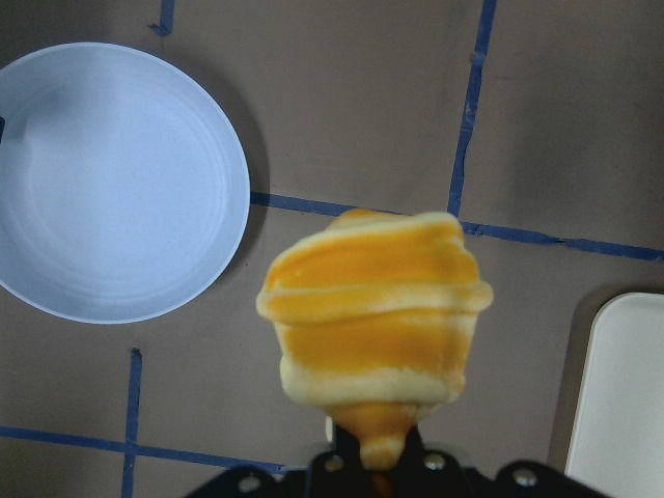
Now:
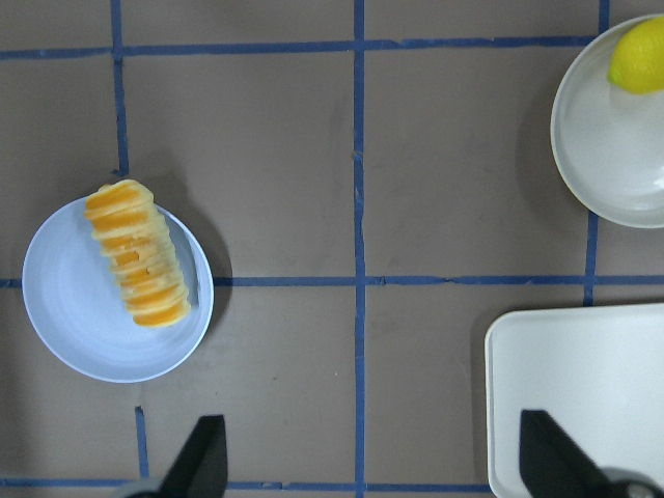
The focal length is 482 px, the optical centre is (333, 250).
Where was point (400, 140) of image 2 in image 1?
[537, 48]
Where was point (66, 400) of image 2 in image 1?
[41, 328]
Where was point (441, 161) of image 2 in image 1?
[583, 84]
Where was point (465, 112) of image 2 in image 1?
[626, 25]
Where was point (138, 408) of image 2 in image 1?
[135, 350]
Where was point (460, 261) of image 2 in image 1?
[580, 219]
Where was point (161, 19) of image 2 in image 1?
out of view
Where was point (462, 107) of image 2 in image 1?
[623, 17]
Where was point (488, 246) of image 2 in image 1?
[618, 205]
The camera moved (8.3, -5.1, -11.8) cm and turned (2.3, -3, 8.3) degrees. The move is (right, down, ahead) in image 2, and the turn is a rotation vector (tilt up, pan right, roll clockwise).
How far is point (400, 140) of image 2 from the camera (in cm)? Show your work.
In image 1: (537, 48)
Lens distortion: small
With the camera's turn undone = (537, 48) rotated by (-2.3, 3, -8.3) degrees = (533, 37)
Disparity in x = 533 - 400 = 133 px
Pixels from centre = 533 - 333 = 200 px
Depth = (focal length × move right - pixels from centre × move ahead) / disparity = (482 × 8.3 - 200 × (-11.8)) / 133 = (4000.6 - (-2360)) / 133 = 6360.6 / 133 = 47.8 cm
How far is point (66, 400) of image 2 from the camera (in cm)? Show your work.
In image 1: (41, 328)
Lens distortion: small
With the camera's turn undone = (41, 328) rotated by (-2.3, 3, -8.3) degrees = (87, 384)
Disparity in x = 87 - 66 = 21 px
Pixels from centre = 87 - 333 = -246 px
Depth = (focal length × move right - pixels from centre × move ahead) / disparity = (482 × 8.3 - (-246) × (-11.8)) / 21 = (4000.6 - 2902.8) / 21 = 1097.8 / 21 = 52.3 cm
